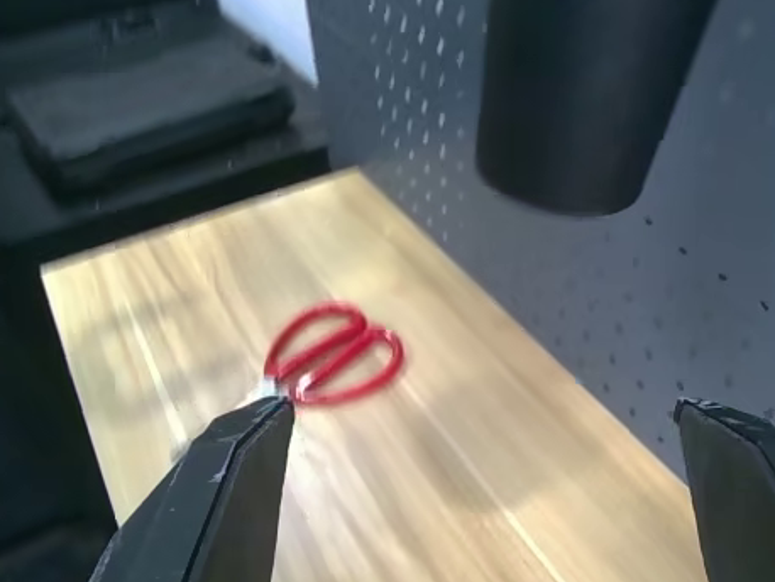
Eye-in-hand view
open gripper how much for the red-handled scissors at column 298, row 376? Approximately 9.4 cm.
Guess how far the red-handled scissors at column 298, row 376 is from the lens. Its depth is about 45.1 cm.
